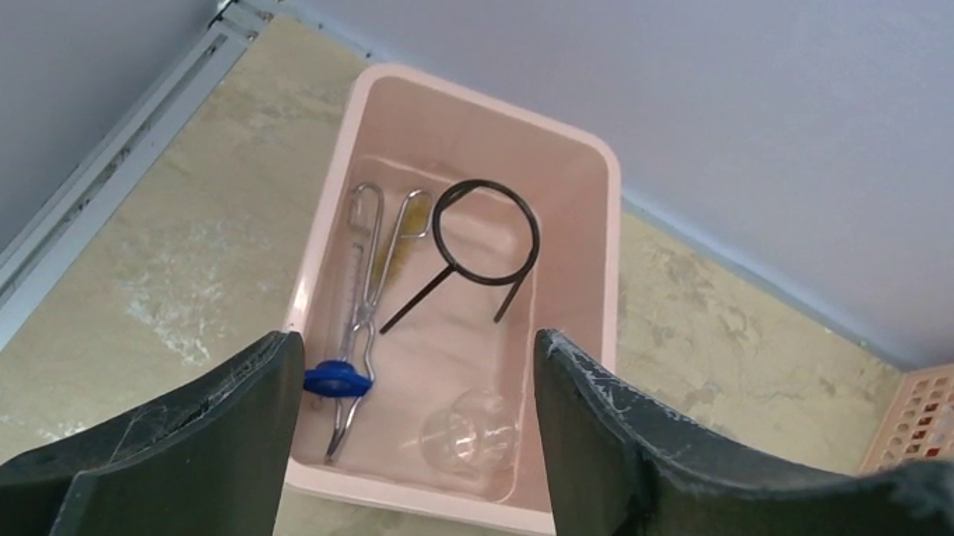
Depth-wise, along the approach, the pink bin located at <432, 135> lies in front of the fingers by 310 mm.
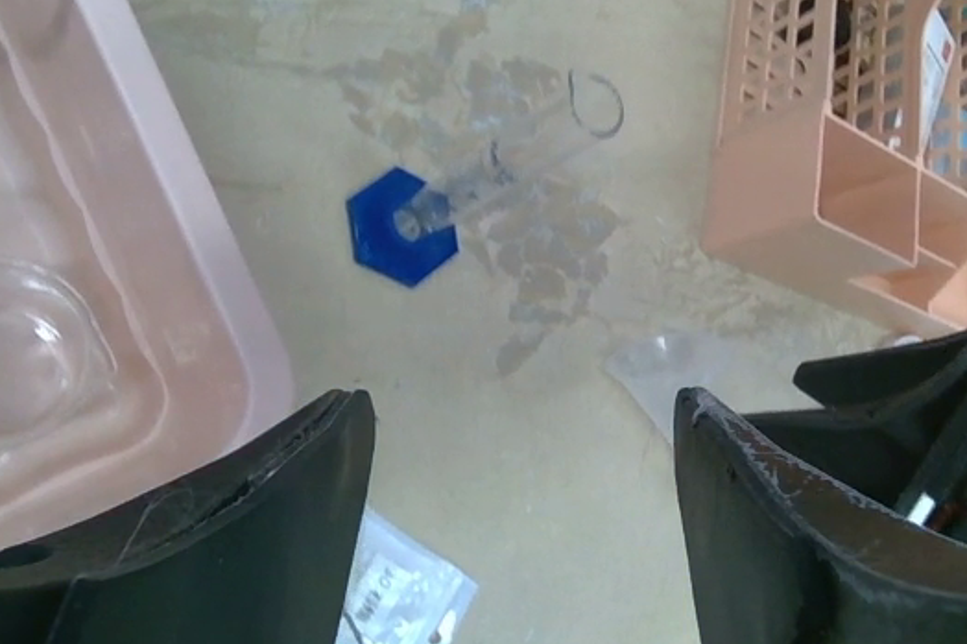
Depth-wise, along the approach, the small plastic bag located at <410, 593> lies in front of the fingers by 49 mm.
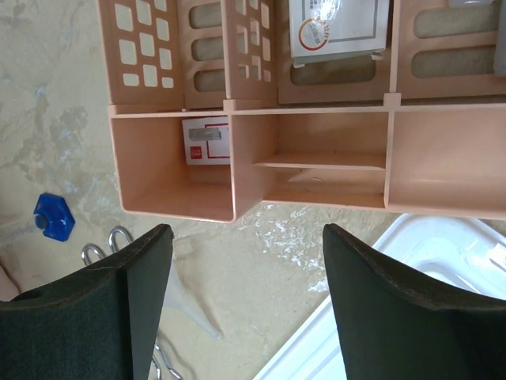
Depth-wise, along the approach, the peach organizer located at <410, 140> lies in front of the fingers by 75 mm.
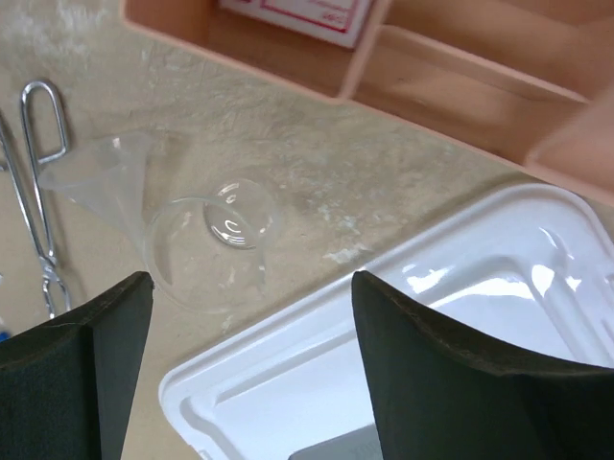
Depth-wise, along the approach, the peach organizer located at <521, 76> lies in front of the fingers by 53 mm.
